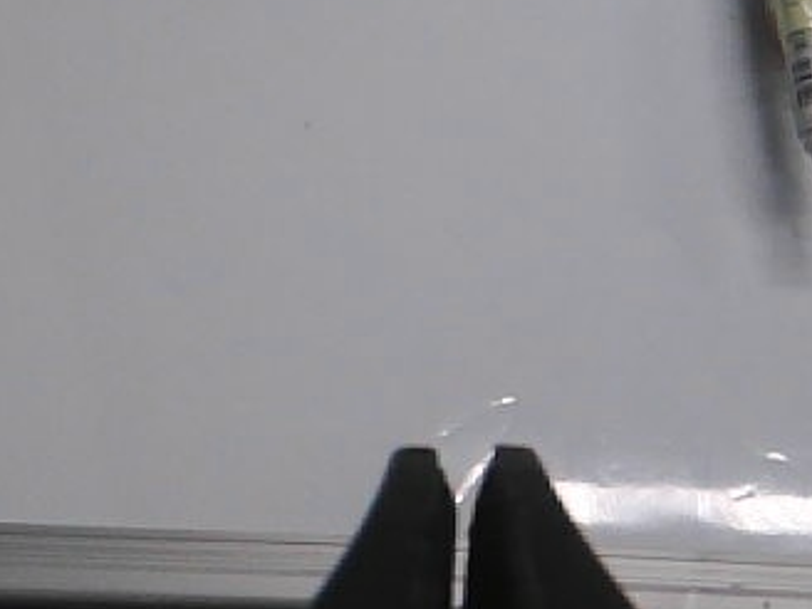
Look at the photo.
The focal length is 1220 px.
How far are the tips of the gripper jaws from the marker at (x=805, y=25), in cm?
27.2cm
